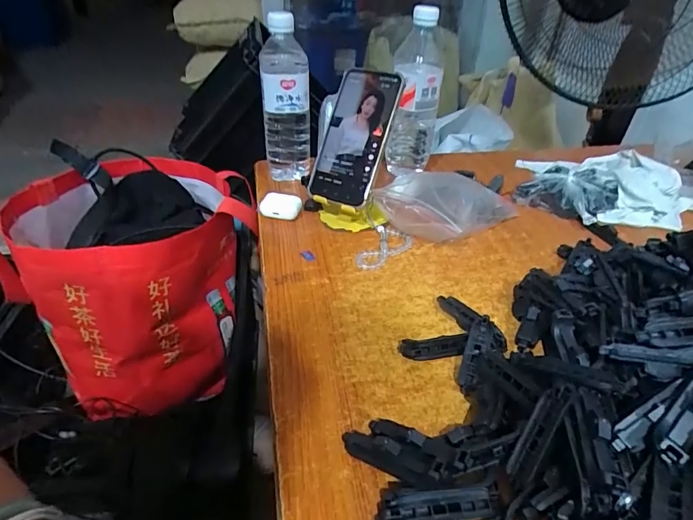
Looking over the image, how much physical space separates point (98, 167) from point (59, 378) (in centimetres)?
36.6

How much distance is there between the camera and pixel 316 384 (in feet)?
1.12

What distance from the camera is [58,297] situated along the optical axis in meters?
0.53

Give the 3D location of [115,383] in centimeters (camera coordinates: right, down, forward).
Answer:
(-33.0, 17.7, 61.8)

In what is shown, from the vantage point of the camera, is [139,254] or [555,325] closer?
[555,325]

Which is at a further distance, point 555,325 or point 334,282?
point 334,282

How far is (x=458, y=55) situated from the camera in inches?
66.04

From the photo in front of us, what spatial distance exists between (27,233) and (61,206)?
62 millimetres

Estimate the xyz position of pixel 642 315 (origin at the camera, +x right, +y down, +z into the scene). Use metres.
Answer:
(0.219, 0.041, 0.304)

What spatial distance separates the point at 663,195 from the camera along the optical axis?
597mm

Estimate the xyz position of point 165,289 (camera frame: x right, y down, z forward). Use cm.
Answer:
(-23.2, 3.8, 55.1)

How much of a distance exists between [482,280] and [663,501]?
0.880 feet

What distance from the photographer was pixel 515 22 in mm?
899

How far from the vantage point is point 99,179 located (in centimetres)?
65.1

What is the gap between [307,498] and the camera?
269 mm

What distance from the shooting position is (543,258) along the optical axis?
0.50 meters

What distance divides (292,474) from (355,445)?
0.149 feet

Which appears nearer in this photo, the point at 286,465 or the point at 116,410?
the point at 286,465

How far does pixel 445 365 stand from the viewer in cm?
36.1

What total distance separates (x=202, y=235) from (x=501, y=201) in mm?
411

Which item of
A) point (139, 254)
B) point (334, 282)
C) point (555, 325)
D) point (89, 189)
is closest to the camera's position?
point (555, 325)

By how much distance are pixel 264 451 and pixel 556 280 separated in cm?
77.2

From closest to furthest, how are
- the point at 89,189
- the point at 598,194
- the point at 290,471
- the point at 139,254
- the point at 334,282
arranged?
the point at 290,471 → the point at 334,282 → the point at 139,254 → the point at 598,194 → the point at 89,189
